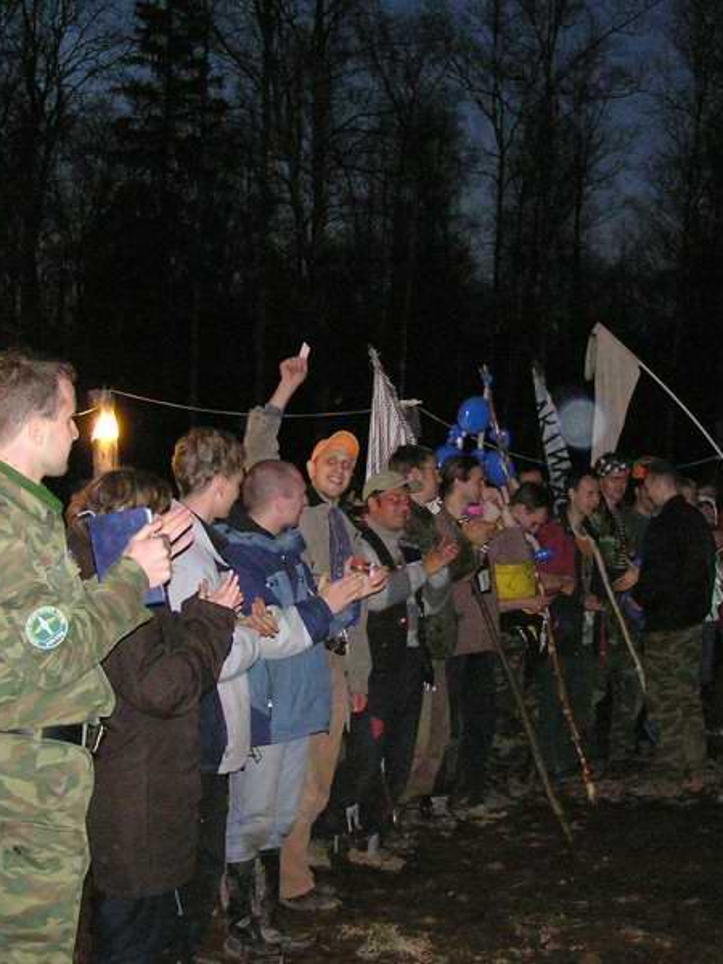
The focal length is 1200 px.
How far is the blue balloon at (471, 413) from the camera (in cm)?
970.3
